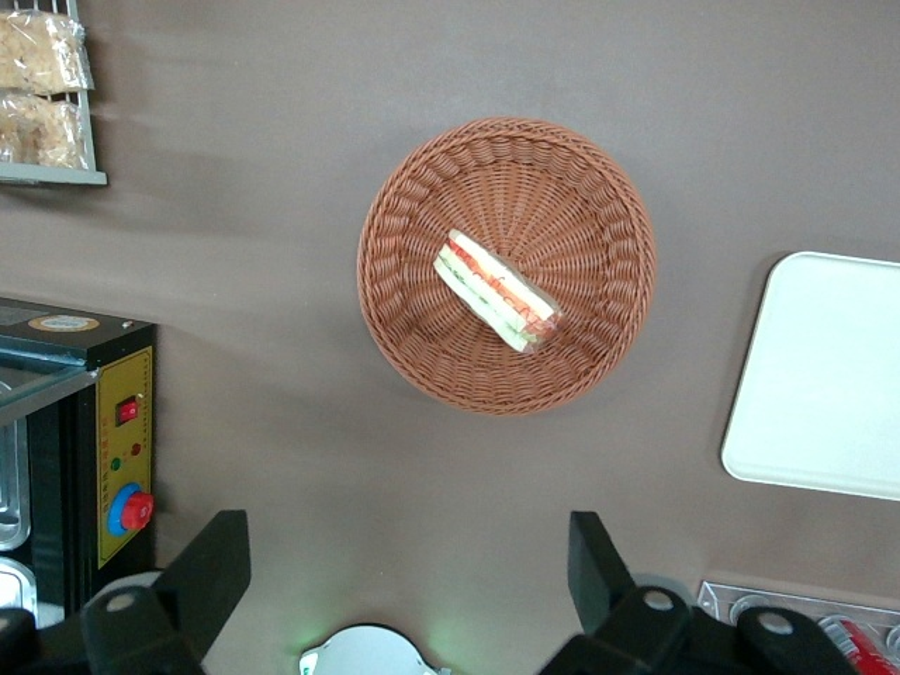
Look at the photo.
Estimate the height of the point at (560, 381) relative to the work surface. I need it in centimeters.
Its height is 4.0 centimeters.
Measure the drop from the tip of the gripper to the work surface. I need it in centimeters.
The tips are 44.9 centimeters up.
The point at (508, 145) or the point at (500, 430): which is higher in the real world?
The point at (508, 145) is higher.
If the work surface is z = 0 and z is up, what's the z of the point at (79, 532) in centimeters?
Its height is 12.5 centimeters.
